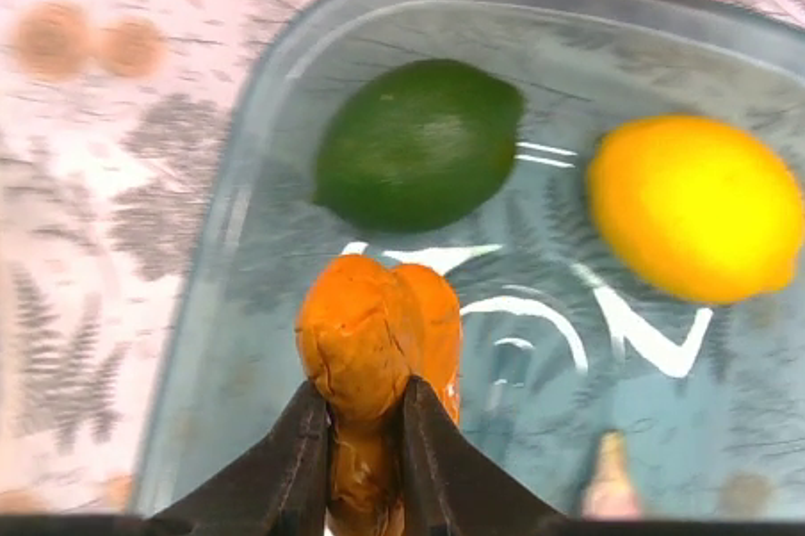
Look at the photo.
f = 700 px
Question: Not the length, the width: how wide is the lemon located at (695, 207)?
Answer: 8.4 centimeters

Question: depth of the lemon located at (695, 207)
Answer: 25.6 centimeters

